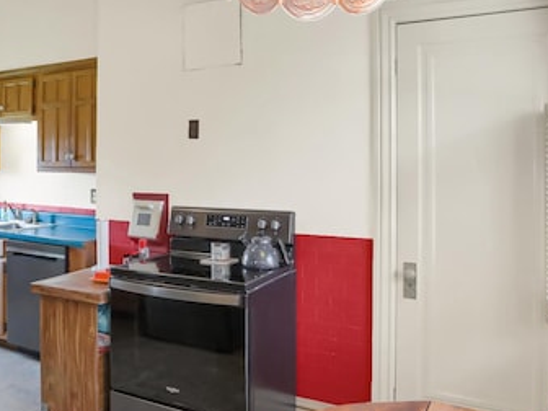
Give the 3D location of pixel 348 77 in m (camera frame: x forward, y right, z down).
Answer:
(2.82, 0.37, -0.66)

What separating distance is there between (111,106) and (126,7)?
25.7 inches

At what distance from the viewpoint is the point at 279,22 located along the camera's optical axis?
2.93 m

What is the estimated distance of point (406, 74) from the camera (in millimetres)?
2710

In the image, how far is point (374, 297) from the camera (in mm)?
2825

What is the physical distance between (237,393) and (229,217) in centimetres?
100

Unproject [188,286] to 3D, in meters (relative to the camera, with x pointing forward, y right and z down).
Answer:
(2.48, -0.40, 0.37)

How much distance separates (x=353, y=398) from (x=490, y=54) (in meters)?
1.79

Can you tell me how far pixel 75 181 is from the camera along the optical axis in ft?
14.0

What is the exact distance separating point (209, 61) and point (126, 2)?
0.79 m

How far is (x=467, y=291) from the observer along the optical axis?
8.84ft

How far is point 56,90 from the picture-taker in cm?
397

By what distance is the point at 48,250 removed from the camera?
12.0 ft

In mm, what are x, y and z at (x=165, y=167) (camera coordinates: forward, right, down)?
(3285, -679, -239)

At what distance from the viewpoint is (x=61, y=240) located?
3.61 m

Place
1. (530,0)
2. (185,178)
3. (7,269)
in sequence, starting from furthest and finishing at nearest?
(7,269) → (185,178) → (530,0)

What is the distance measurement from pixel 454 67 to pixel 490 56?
0.15 m

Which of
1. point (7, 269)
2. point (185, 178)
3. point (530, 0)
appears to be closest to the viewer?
point (530, 0)

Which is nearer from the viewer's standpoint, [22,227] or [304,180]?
[304,180]

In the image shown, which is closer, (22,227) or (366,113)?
(366,113)

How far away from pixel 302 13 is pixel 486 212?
4.72ft

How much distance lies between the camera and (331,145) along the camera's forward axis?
2.86 metres
